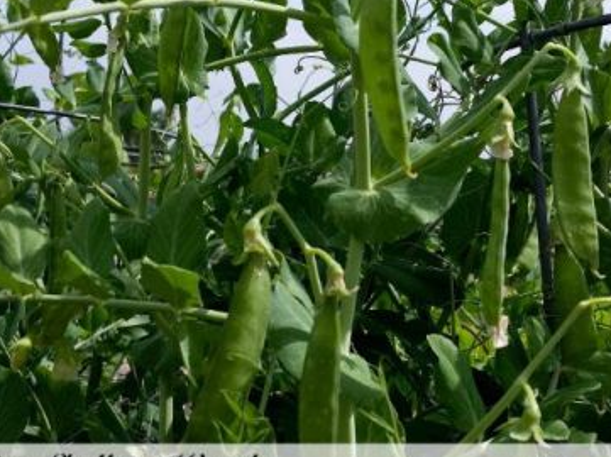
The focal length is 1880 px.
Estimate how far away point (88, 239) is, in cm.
56.5
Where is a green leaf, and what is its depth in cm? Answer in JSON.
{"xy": [405, 197], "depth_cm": 54.7}
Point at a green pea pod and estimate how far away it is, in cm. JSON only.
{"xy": [383, 46], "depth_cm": 53.2}
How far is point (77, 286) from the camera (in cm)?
56.0
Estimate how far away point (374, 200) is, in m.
0.548
